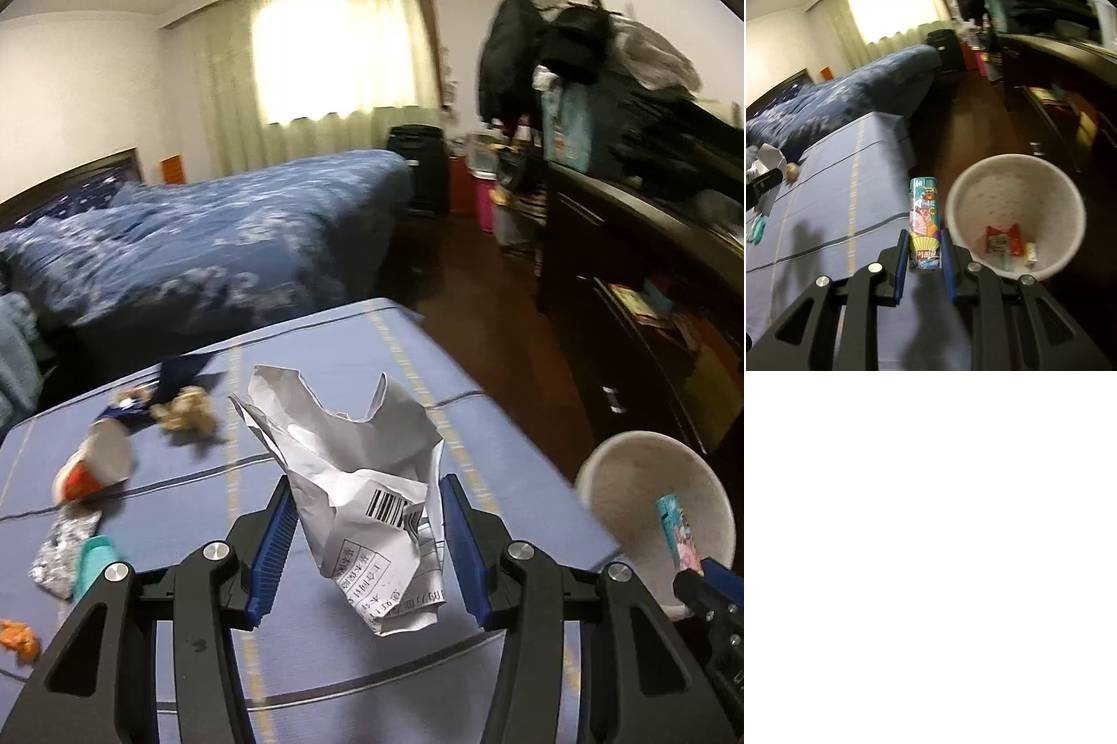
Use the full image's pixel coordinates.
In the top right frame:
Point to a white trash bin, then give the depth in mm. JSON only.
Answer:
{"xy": [1065, 183], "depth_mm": 234}

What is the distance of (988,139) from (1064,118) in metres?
0.60

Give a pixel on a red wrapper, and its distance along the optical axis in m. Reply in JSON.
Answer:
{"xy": [1002, 240], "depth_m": 0.414}

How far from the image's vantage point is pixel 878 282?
0.07 m

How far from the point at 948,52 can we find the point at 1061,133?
7.769 feet

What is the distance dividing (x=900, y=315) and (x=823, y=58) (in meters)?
3.81

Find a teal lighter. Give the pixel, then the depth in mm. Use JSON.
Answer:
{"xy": [924, 223], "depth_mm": 125}

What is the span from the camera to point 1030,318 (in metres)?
0.04

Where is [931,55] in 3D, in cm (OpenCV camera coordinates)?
(1.0, -119.9, 129.2)

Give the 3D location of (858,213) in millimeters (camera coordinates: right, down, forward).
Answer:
(-83, 31, 187)

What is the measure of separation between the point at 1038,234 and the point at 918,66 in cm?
122.1

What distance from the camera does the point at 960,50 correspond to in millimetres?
1969

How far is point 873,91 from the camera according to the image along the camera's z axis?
603 millimetres

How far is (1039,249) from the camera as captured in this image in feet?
1.12

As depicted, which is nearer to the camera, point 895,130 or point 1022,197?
point 1022,197

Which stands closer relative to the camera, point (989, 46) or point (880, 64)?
point (880, 64)

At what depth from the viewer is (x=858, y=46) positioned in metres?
2.19

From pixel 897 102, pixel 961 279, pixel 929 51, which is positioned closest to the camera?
pixel 961 279

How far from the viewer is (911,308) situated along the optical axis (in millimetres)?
108

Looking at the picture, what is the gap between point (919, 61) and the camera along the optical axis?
1.05 meters
